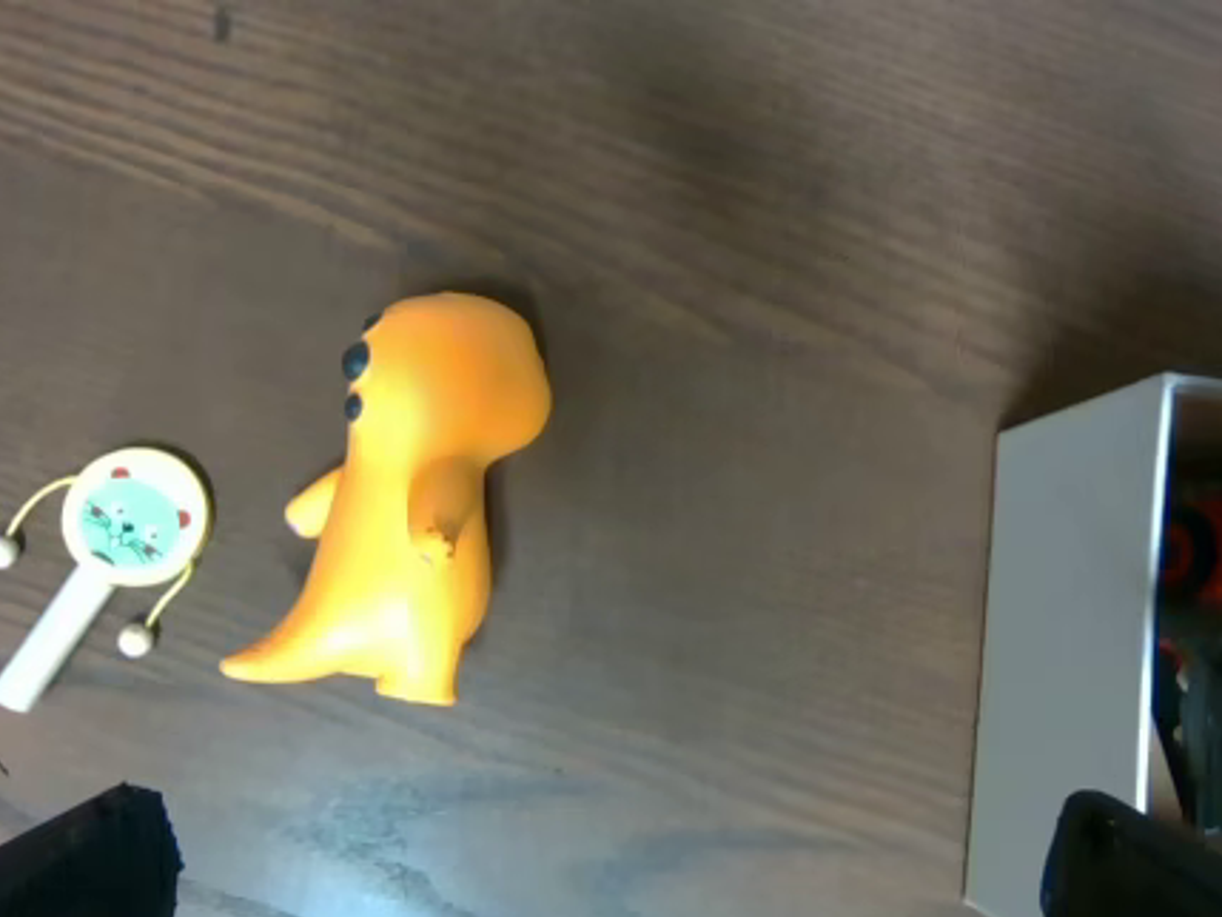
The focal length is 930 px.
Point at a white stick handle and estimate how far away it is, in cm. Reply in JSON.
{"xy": [81, 599], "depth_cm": 32.9}
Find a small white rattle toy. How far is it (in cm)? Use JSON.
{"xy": [138, 502], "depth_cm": 33.5}
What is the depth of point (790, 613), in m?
0.36
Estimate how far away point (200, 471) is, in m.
0.35
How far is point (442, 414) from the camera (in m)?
0.30
